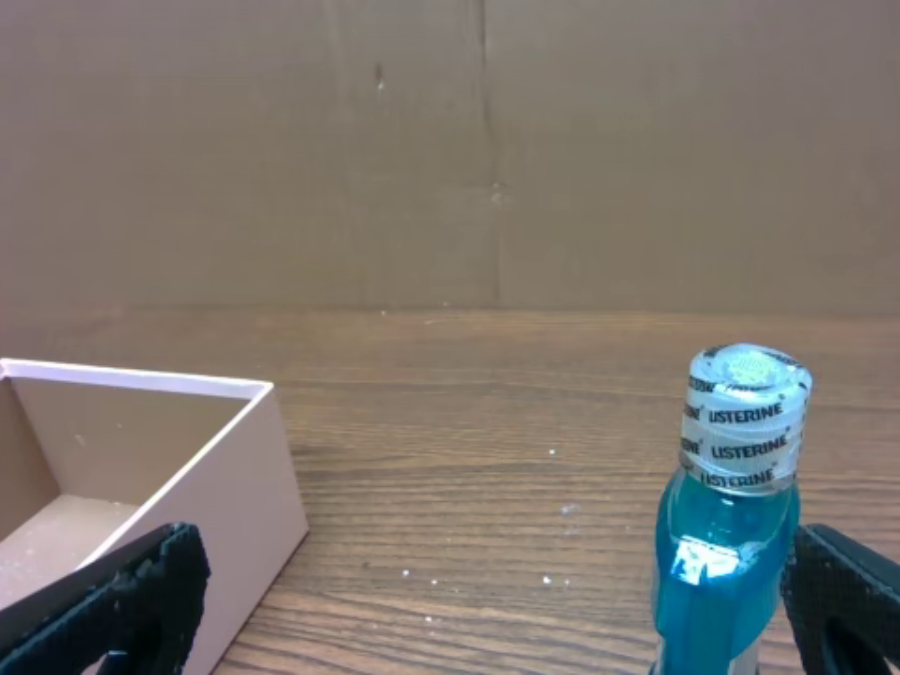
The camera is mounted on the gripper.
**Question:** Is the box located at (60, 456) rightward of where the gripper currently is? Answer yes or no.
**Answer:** No

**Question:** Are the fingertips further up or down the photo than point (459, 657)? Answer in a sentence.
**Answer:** The fingertips are further up in the photo.

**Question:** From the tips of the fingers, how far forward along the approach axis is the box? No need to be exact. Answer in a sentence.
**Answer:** In the gripper's forward direction, the gap from the tips to the box measures 0.25 metres.

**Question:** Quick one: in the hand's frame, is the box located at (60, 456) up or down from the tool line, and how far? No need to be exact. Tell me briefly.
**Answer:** Move 0.16 metres down.

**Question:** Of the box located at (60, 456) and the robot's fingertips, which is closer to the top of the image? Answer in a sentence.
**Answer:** The box located at (60, 456) is closer to the top edge than the robot's fingertips.

